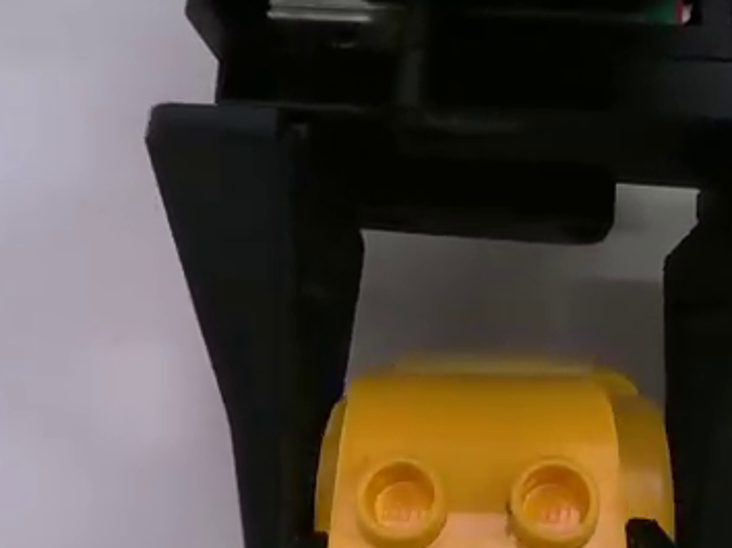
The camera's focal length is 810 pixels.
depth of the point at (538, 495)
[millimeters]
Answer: About 88 millimeters from the camera.
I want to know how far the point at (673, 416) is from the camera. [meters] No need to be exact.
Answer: 0.14 meters, roughly.
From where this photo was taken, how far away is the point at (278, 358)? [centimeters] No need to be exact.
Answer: Depth: 12 centimeters.
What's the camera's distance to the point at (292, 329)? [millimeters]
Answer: 115 millimeters, roughly.
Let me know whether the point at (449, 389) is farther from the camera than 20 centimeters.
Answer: no
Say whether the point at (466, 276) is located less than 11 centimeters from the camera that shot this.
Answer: no
